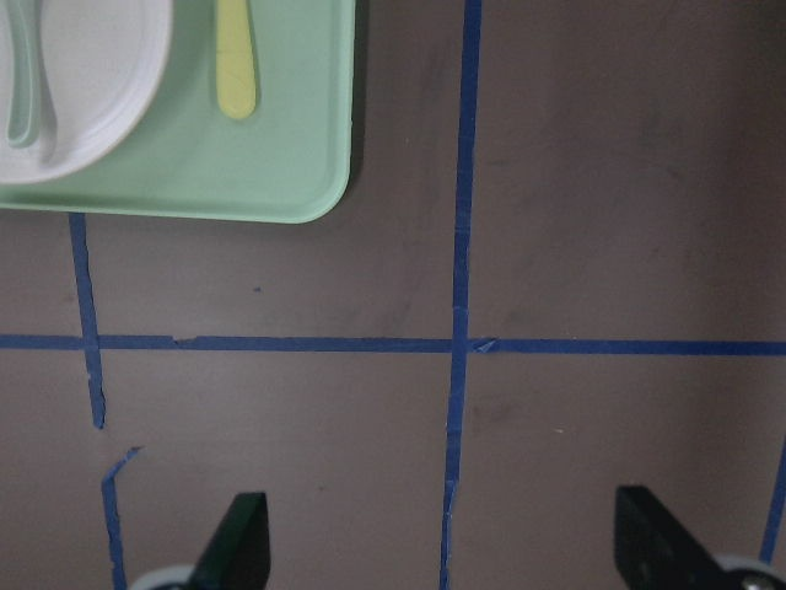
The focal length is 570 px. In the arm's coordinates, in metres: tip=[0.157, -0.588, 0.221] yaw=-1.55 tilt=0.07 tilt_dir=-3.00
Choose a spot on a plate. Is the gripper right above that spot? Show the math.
Plate: at (86, 73)
Where the gripper would land: (413, 326)
Offset right in the picture ≈ -0.189 m
Offset up in the picture ≈ 0.159 m
Picture right, in the arm's axes = (cos(yaw), sin(yaw)) = (cos(-1.55), sin(-1.55)) = (0.021, -1.000)
Picture up, in the arm's axes = (-sin(yaw), cos(yaw)) = (1.000, 0.021)
Move = offset right × picture right + offset up × picture up = -0.189 × (0.021, -1.000) + 0.159 × (1.000, 0.021) = (0.155, 0.192) m
Goal = tip + move = (0.157, -0.588) + (0.155, 0.192) = (0.312, -0.396) m
Length of the move = √(0.155² + 0.192²) = 0.247 m
Lined up (within 0.02 m)? 0.247 ≥ 0.02, so no
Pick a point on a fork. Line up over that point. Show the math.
Fork: at (232, 63)
Where the gripper would land: (413, 326)
Offset right in the picture ≈ -0.104 m
Offset up in the picture ≈ 0.163 m
Picture right, in the arm's axes = (cos(yaw), sin(yaw)) = (cos(-1.55), sin(-1.55)) = (0.021, -1.000)
Picture up, in the arm's axes = (-sin(yaw), cos(yaw)) = (1.000, 0.021)
Move = offset right × picture right + offset up × picture up = -0.104 × (0.021, -1.000) + 0.163 × (1.000, 0.021) = (0.161, 0.107) m
Goal = tip + move = (0.157, -0.588) + (0.161, 0.107) = (0.318, -0.481) m
Length of the move = √(0.161² + 0.107²) = 0.193 m
Lined up already (within 0.02 m)? 0.193 ≥ 0.02, so no
